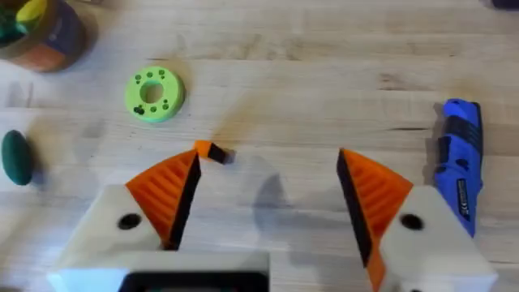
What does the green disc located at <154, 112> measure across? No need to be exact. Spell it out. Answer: nine centimetres
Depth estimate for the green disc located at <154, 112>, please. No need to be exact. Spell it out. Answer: forty-six centimetres
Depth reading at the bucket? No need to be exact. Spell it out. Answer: forty-four centimetres
